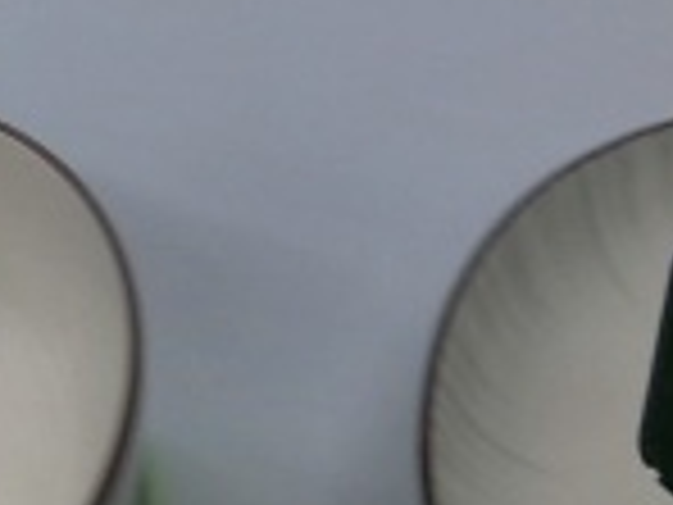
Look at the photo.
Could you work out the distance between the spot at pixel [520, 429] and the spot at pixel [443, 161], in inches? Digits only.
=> 3.1
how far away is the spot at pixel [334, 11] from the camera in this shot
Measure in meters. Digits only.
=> 0.286
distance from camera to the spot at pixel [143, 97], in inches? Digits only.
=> 10.2
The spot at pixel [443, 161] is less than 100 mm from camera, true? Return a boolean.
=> false
